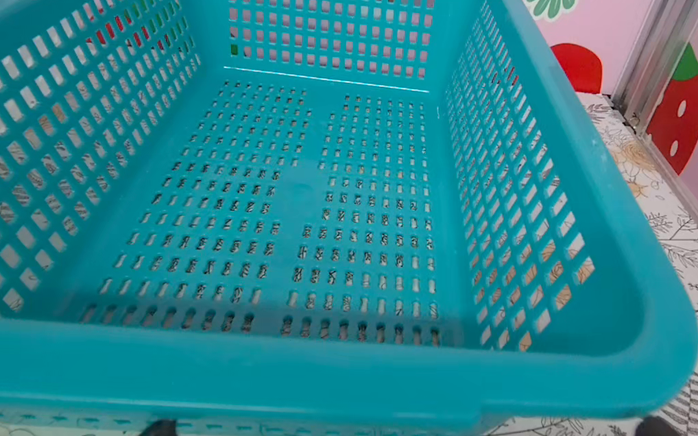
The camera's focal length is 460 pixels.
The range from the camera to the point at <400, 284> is 25.2cm.
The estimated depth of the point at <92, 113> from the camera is 26.5cm.
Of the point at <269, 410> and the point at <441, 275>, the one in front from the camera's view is the point at <269, 410>.
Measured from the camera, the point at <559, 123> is 18.2cm away.
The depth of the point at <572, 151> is 16.8cm.
